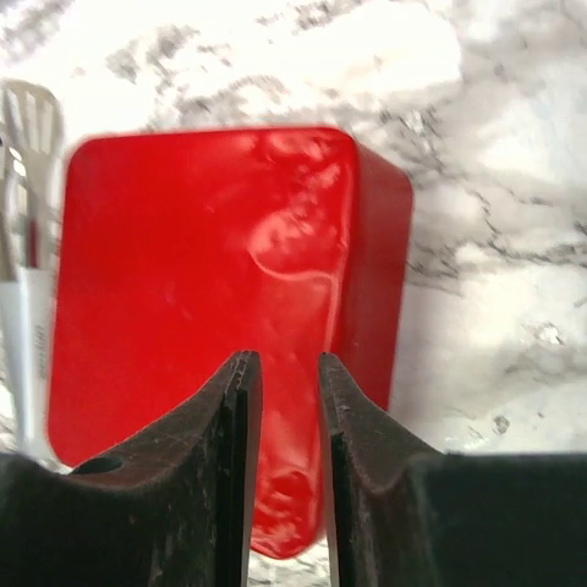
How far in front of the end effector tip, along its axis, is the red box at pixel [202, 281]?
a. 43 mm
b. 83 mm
b.
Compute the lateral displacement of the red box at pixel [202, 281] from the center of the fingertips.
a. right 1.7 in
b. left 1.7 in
b.
